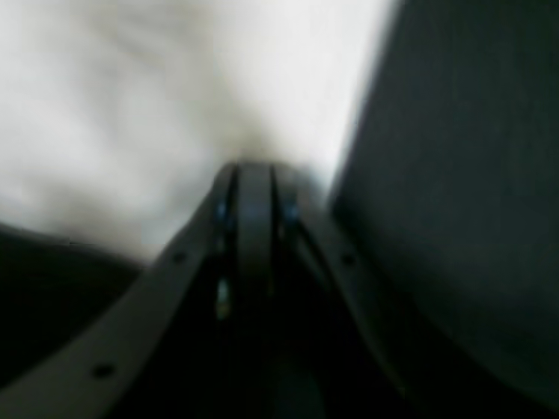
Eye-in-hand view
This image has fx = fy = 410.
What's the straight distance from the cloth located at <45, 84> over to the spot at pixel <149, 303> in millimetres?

90 mm

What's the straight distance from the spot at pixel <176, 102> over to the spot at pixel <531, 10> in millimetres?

91 mm

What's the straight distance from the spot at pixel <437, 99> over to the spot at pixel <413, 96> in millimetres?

6 mm

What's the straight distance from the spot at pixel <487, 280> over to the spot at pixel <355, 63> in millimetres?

67 mm

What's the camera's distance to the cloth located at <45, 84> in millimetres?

122 mm

